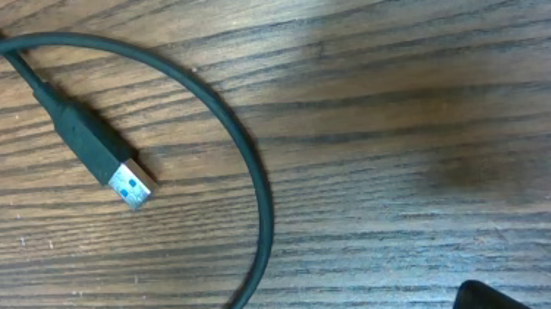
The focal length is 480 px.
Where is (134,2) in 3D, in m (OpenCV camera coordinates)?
(-0.042, -0.045, 0.136)

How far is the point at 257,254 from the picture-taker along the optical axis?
14.6 centimetres

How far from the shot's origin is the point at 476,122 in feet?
0.407

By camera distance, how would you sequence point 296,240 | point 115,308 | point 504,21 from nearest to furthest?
1. point 504,21
2. point 296,240
3. point 115,308

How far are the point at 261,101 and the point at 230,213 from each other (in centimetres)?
3.6

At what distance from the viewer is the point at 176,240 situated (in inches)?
6.02

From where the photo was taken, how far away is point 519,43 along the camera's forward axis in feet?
0.385

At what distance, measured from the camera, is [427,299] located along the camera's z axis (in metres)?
0.139

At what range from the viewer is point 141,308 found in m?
0.163

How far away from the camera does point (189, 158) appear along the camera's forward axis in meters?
0.145

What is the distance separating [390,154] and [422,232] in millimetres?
23

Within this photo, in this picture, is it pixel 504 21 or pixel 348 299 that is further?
pixel 348 299

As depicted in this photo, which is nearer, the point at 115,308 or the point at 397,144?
the point at 397,144

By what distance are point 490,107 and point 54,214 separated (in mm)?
140

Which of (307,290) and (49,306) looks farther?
(49,306)

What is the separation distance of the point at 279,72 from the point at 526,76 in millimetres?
60

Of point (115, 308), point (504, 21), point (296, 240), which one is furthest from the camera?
point (115, 308)

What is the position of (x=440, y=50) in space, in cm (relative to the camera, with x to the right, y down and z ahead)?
(4.0, -2.6, 12.2)

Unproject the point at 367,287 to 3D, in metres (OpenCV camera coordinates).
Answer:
(0.026, 0.038, 0.142)

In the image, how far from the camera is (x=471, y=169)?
127mm

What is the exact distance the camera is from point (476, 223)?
0.130 m

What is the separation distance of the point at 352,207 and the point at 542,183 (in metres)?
0.046
